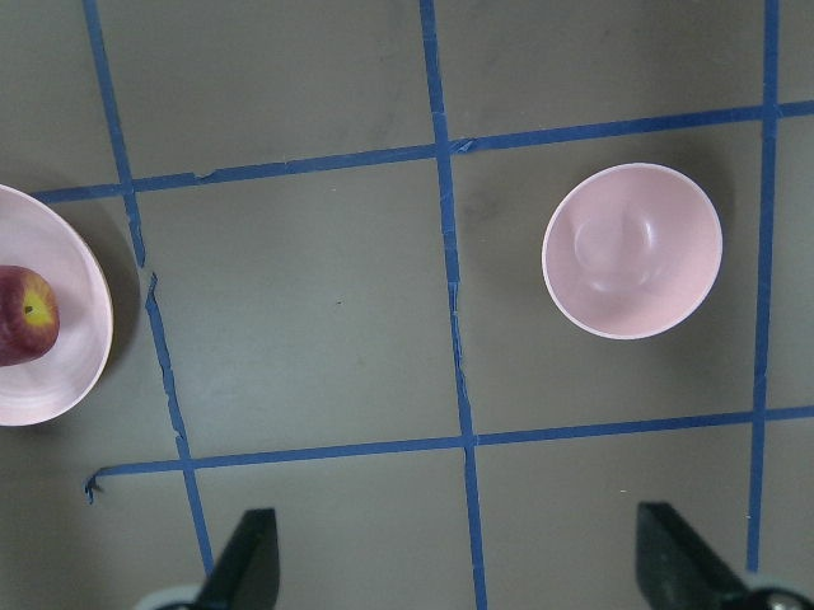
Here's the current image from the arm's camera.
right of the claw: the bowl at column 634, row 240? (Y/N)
Y.
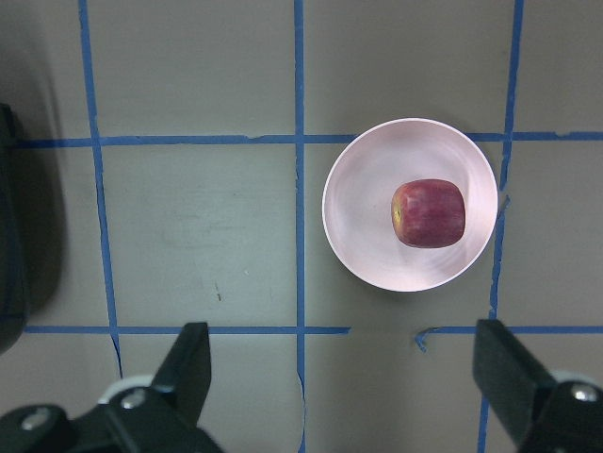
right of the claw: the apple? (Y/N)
Y.
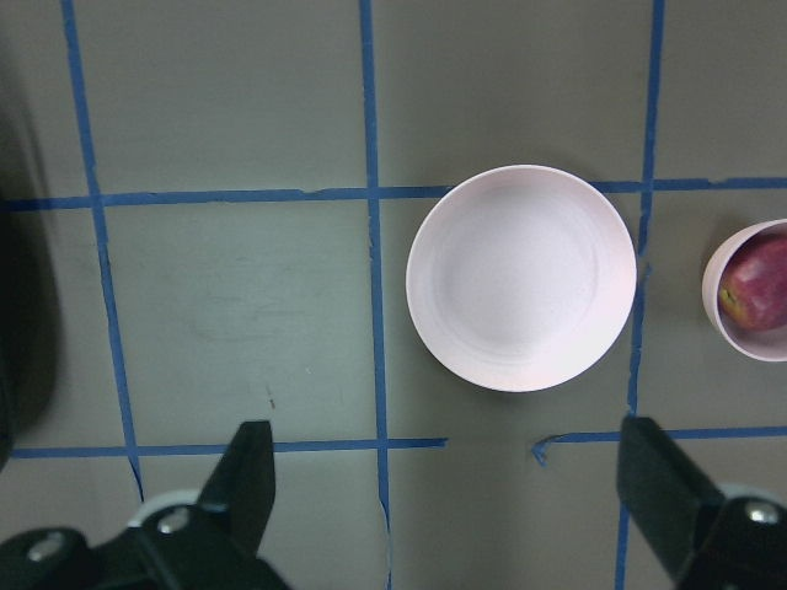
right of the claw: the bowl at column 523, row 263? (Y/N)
Y.
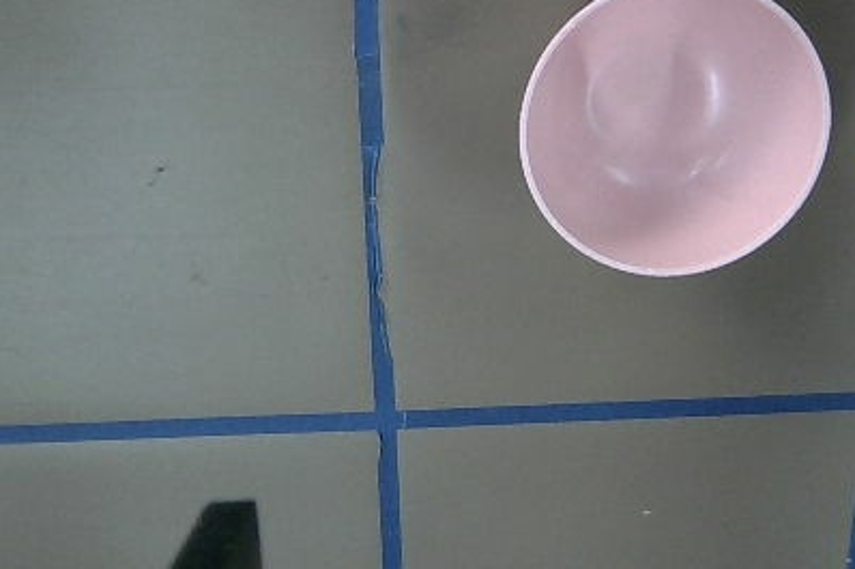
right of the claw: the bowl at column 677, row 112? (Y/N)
Y.
